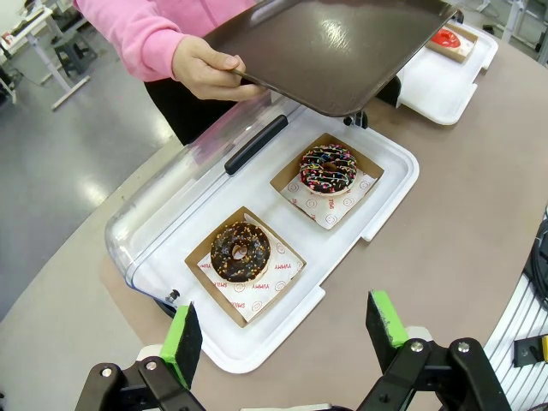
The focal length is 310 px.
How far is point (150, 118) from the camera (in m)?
2.032
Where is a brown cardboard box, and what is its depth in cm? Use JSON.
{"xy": [202, 250], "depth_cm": 47.5}
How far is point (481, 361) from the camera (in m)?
0.075
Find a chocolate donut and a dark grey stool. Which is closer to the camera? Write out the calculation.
Chocolate donut: at (242, 235), depth ≈ 46.7 cm
Dark grey stool: at (74, 53), depth ≈ 243.8 cm
Comparison: 46.7 < 243.8
Answer: chocolate donut
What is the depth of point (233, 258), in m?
0.457
